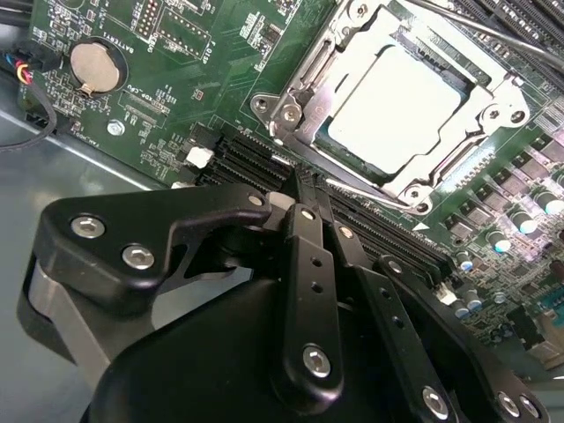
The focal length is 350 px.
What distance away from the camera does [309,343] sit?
6.6 centimetres

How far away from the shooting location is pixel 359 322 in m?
0.088

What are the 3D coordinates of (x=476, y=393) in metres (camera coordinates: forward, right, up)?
(0.080, 0.045, -0.043)

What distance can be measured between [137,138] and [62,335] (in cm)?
11.5

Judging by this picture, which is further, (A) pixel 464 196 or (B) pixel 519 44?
(A) pixel 464 196

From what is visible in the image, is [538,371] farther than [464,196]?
Yes

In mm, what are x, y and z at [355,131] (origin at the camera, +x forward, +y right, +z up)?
(148, 32, 33)

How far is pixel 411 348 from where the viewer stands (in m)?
0.076

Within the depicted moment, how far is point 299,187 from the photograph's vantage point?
141 millimetres

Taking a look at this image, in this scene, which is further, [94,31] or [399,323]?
[94,31]

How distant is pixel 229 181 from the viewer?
169mm

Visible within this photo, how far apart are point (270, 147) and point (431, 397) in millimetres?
121

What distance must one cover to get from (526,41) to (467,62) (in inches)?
0.81

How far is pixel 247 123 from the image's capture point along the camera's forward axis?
157 mm

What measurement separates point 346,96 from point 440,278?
0.114m

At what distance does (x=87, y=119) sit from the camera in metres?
0.161

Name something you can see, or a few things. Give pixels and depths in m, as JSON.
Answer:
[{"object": "green motherboard", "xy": [194, 78], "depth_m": 0.148}]

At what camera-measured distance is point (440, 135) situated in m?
0.147
